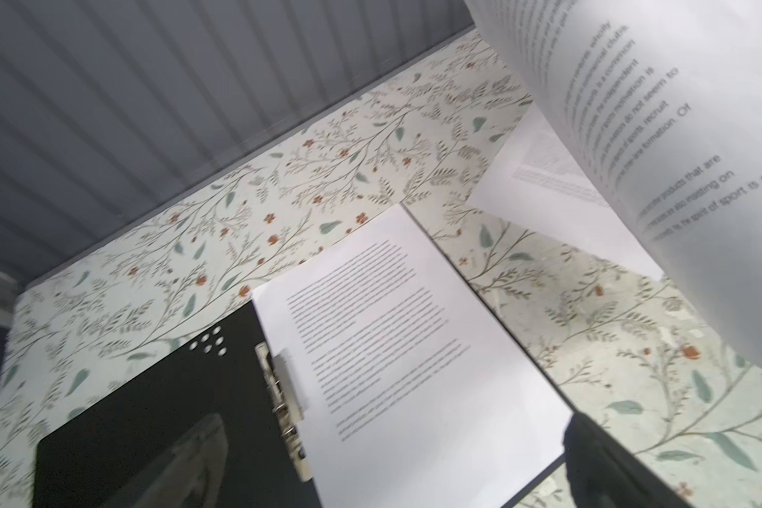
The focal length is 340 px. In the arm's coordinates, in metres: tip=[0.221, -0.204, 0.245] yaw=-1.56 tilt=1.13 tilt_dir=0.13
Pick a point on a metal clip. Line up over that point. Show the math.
Metal clip: pixel (284, 397)
Going straight down, the gripper lands at: (458, 488)
Error right in the picture: about -0.152 m
Error up in the picture: about 0.068 m
Picture right, in the arm's axes = (cos(yaw), sin(yaw)) = (cos(-1.56), sin(-1.56)) = (0.011, -1.000)
Picture up, in the arm's axes = (-sin(yaw), cos(yaw)) = (1.000, 0.011)
Move = error right * picture right + error up * picture up = -0.152 * (0.011, -1.000) + 0.068 * (1.000, 0.011) = (0.066, 0.153) m
Target = tip + move = (0.221, -0.204) + (0.066, 0.153) = (0.287, -0.051) m
Length of the move = sqrt(0.066^2 + 0.153^2) = 0.167 m
Lined up before the move (within 0.02 m)? 0.167 >= 0.02, so no
